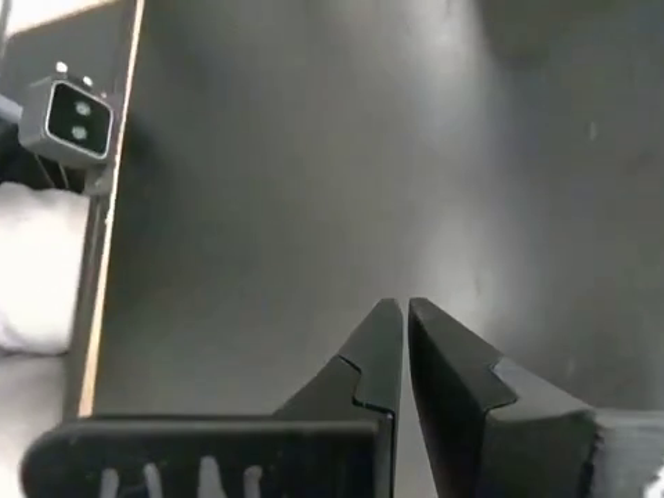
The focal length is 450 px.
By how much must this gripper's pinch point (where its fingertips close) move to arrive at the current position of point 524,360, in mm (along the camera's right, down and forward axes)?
(71, 33, 95)

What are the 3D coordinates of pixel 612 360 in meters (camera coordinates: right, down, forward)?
(0.123, 0.049, 0.188)

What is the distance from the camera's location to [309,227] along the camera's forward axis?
0.870ft

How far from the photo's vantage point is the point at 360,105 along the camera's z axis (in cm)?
27.1

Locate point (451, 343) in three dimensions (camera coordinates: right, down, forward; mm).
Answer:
(21, 17, 79)

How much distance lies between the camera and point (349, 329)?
240 millimetres

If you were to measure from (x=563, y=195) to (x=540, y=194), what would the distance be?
1.1 centimetres

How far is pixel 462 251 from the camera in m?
0.23

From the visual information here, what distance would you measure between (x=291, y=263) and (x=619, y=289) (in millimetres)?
169

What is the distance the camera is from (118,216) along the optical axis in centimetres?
33.3

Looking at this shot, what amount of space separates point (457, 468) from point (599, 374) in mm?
157

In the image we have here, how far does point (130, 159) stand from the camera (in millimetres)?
342

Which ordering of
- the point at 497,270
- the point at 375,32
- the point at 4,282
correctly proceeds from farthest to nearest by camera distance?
1. the point at 4,282
2. the point at 375,32
3. the point at 497,270

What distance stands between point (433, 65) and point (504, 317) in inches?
5.88

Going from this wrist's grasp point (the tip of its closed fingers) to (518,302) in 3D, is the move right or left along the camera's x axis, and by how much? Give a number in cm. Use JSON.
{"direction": "right", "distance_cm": 7.0}

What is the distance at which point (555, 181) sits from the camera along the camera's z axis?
0.706ft

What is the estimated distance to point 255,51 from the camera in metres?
0.32

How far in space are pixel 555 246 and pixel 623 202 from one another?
3.7cm

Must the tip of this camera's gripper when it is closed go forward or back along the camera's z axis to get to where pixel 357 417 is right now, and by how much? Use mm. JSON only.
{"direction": "back", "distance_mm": 51}

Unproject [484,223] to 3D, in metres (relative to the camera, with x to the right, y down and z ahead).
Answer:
(0.078, -0.013, 0.224)

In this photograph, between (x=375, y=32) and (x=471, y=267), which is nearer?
(x=471, y=267)

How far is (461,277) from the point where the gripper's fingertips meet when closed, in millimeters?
124

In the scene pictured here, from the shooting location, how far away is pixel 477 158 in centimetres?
23.4

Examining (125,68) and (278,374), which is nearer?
(278,374)

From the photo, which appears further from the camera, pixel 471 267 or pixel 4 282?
pixel 4 282

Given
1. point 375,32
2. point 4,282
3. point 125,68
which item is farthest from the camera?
point 4,282

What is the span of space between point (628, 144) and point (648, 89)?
30mm
